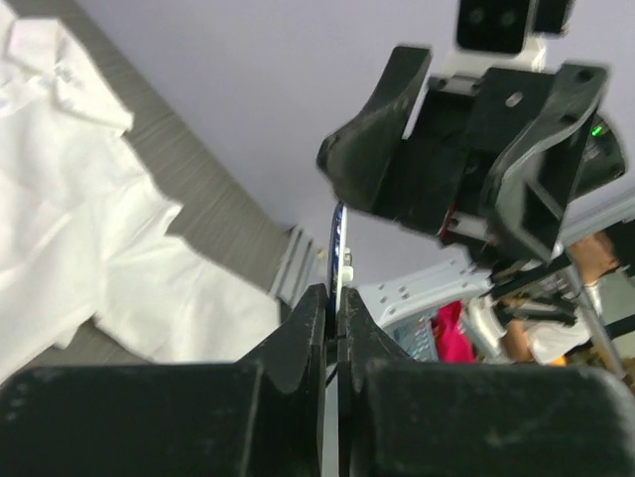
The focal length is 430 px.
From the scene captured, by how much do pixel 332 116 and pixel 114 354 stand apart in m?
0.489

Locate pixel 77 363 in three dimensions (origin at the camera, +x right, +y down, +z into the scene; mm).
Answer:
(-218, 113, 397)

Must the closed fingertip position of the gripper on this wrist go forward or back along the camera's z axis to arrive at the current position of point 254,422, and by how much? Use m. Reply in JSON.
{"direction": "back", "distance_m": 0.113}

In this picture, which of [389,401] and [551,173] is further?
[551,173]

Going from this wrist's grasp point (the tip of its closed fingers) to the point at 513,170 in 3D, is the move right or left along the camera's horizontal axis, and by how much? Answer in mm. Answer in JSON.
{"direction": "right", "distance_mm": 69}

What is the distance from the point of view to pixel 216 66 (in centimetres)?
70.6

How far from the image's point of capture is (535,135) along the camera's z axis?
17.3 centimetres

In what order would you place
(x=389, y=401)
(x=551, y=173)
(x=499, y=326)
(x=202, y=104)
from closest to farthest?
1. (x=389, y=401)
2. (x=551, y=173)
3. (x=202, y=104)
4. (x=499, y=326)

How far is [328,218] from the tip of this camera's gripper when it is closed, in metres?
0.686

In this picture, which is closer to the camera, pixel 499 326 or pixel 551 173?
pixel 551 173

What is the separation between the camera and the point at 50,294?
0.377 metres

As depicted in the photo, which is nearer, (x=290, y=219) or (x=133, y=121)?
(x=133, y=121)

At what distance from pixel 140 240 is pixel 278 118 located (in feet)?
1.104

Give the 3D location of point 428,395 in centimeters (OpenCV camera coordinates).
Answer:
(0.8, 1.2, 3.2)

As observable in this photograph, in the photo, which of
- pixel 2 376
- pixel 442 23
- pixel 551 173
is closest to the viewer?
pixel 551 173

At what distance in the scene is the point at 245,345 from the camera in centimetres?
50.1

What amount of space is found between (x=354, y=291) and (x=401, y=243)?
0.725 metres

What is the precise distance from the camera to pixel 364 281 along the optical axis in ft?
2.962

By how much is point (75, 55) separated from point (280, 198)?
386 millimetres

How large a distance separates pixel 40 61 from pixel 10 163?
0.162 meters

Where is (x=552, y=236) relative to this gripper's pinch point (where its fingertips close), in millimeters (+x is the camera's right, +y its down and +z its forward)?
(105, -20, 43)

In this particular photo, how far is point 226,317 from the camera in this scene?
0.515 metres

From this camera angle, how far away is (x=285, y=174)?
0.790 metres

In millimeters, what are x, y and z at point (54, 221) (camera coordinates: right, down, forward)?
(-249, -16, 415)

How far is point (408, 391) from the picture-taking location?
3.2 cm

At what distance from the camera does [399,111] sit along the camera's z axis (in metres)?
0.219

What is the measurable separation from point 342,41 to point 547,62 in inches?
12.27
